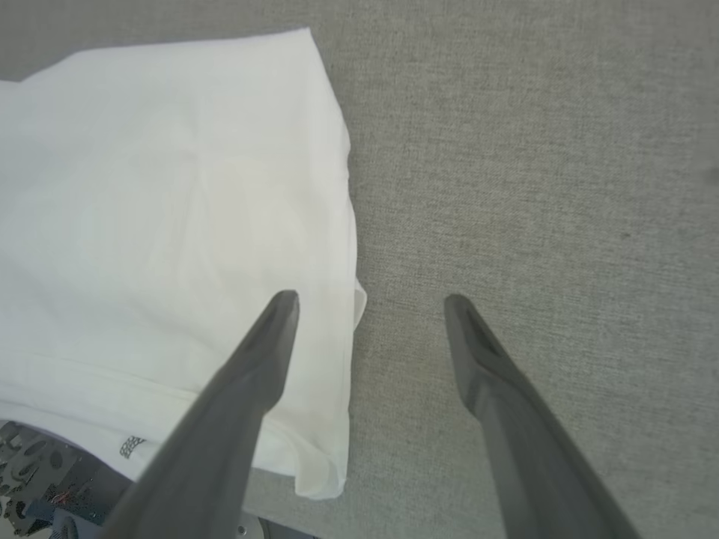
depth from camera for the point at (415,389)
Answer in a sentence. It's about 6.2 inches away.
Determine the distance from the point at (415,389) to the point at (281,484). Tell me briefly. Straight line: 3.3 inches.
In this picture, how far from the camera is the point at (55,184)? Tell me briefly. About 7.5 inches from the camera.
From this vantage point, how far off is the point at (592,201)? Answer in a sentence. The camera is 5.5 inches from the point at (592,201).
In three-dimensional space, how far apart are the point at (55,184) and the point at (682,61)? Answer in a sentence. They're about 11.5 inches apart.
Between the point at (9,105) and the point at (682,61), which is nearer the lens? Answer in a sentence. I'd say the point at (682,61).
